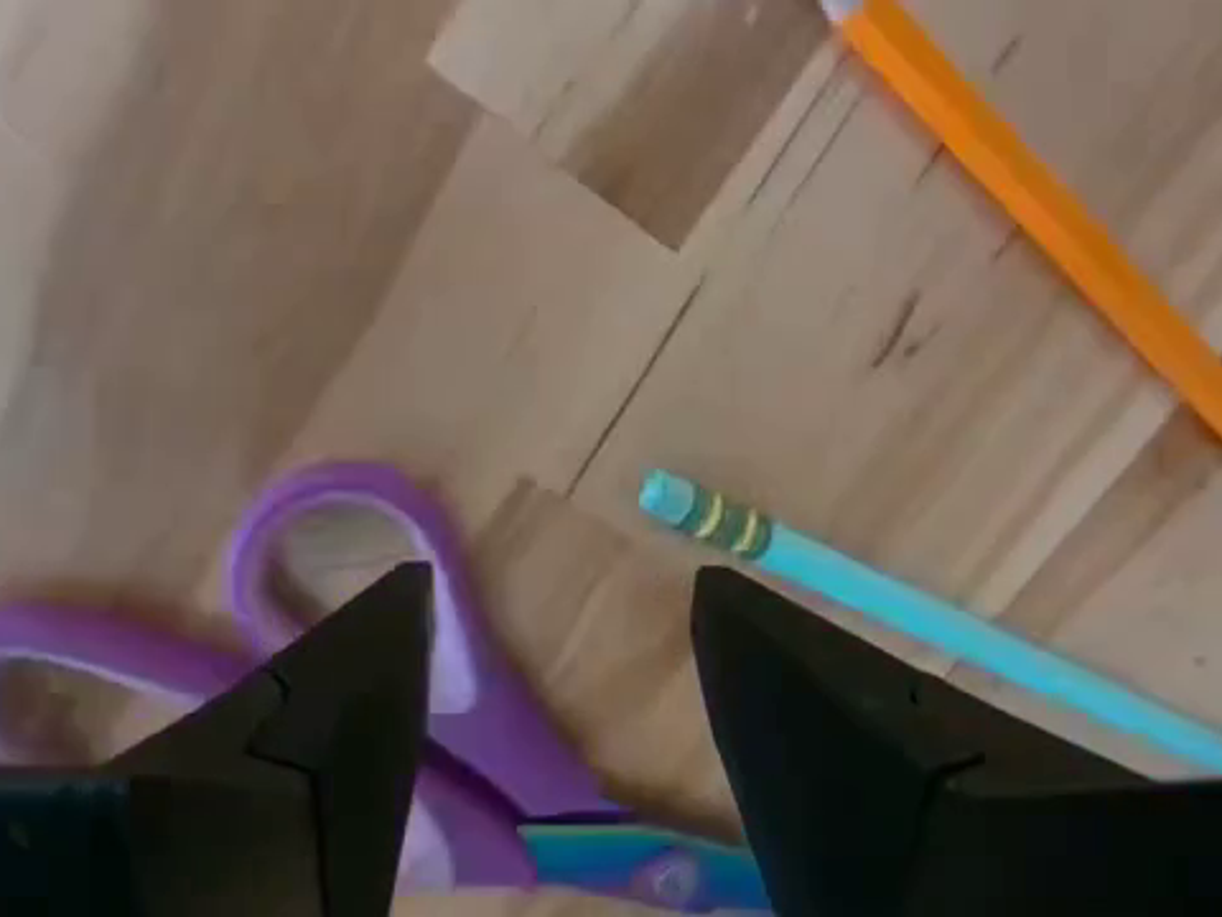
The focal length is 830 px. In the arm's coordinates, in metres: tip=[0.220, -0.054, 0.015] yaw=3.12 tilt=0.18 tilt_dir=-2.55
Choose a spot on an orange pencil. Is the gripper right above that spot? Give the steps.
Orange pencil: at (889, 39)
Where the gripper would land: (547, 555)
Offset right in the picture ≈ 0.046 m
Offset up in the picture ≈ 0.074 m
Picture right, in the arm's axes = (cos(yaw), sin(yaw)) = (cos(3.12), sin(3.12)) = (-1.000, 0.022)
Picture up, in the arm's axes = (-sin(yaw), cos(yaw)) = (-0.022, -1.000)
Move = offset right × picture right + offset up × picture up = 0.046 × (-1.000, 0.022) + 0.074 × (-0.022, -1.000) = (-0.048, -0.073) m
Target = tip + move = (0.220, -0.054) + (-0.048, -0.073) = (0.172, -0.127) m
Distance to move = √((-0.048)² + (-0.073)²) = 0.087 m
Lined up (within 0.02 m)? 0.087 ≥ 0.02, so no
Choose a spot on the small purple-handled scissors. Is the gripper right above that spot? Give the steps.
Small purple-handled scissors: at (515, 826)
Where the gripper would land: (547, 555)
Offset right in the picture ≈ -0.006 m
Offset up in the picture ≈ -0.046 m
Picture right, in the arm's axes = (cos(yaw), sin(yaw)) = (cos(3.12), sin(3.12)) = (-1.000, 0.022)
Picture up, in the arm's axes = (-sin(yaw), cos(yaw)) = (-0.022, -1.000)
Move = offset right × picture right + offset up × picture up = -0.006 × (-1.000, 0.022) + (-0.046) × (-0.022, -1.000) = (0.007, 0.046) m
Target = tip + move = (0.220, -0.054) + (0.007, 0.046) = (0.227, -0.008) m
Distance to move = √(0.007² + 0.046²) = 0.047 m
Lined up (within 0.02 m)? 0.047 ≥ 0.02, so no
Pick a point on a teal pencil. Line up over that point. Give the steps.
Teal pencil: at (686, 508)
Where the gripper would land: (547, 555)
Offset right in the picture ≈ 0.022 m
Offset up in the picture ≈ 0.007 m
Picture right, in the arm's axes = (cos(yaw), sin(yaw)) = (cos(3.12), sin(3.12)) = (-1.000, 0.022)
Picture up, in the arm's axes = (-sin(yaw), cos(yaw)) = (-0.022, -1.000)
Move = offset right × picture right + offset up × picture up = 0.022 × (-1.000, 0.022) + 0.007 × (-0.022, -1.000) = (-0.022, -0.007) m
Target = tip + move = (0.220, -0.054) + (-0.022, -0.007) = (0.198, -0.061) m
Distance to move = √((-0.022)² + (-0.007)²) = 0.023 m
Lined up to begin with (within 0.02 m)? 0.023 ≥ 0.02, so no
